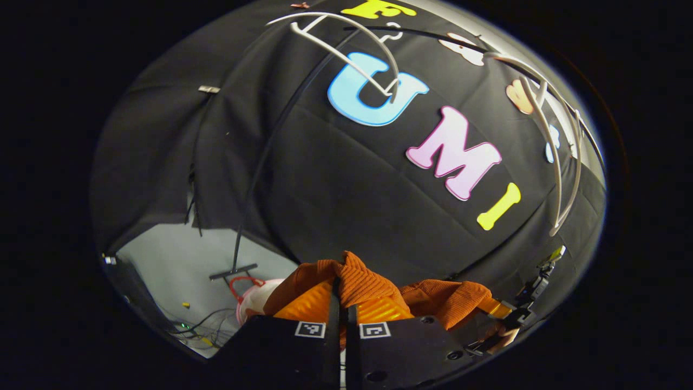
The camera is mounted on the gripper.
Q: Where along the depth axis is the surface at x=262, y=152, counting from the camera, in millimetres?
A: 422 millimetres or so.
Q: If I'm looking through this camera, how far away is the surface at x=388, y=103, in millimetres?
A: The camera is 514 millimetres from the surface at x=388, y=103.
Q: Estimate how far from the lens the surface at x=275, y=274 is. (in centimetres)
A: 93.5 centimetres.
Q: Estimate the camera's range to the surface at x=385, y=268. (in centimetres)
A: Estimated at 83.7 centimetres.
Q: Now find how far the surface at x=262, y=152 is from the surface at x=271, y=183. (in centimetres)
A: They're about 36.6 centimetres apart.
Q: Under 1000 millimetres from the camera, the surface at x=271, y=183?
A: yep
